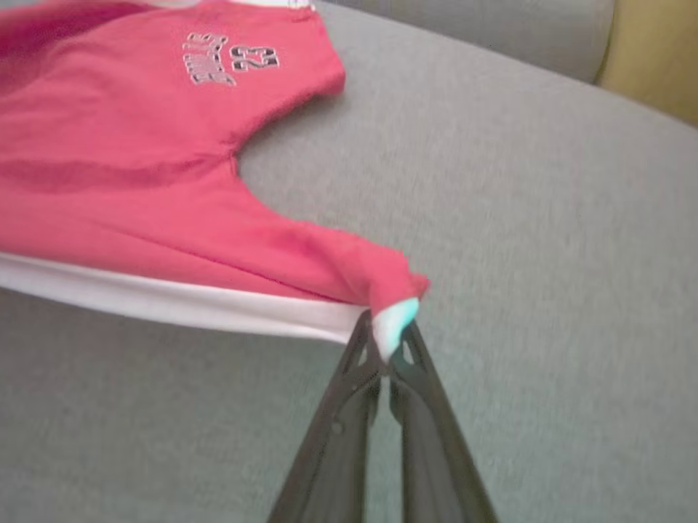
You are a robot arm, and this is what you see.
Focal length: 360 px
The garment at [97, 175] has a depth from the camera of 21.4 cm.
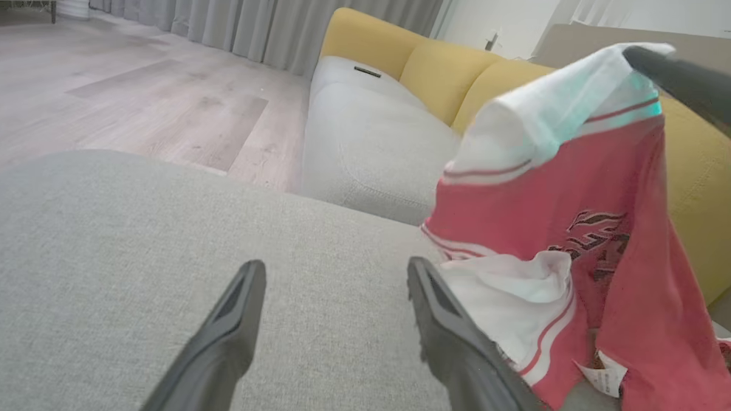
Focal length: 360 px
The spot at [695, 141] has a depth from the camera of 71.2 cm.
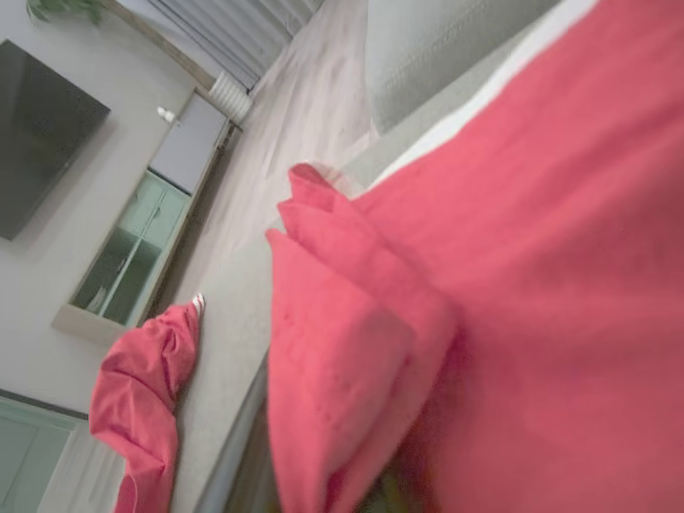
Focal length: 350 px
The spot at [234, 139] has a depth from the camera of 302.3 cm.
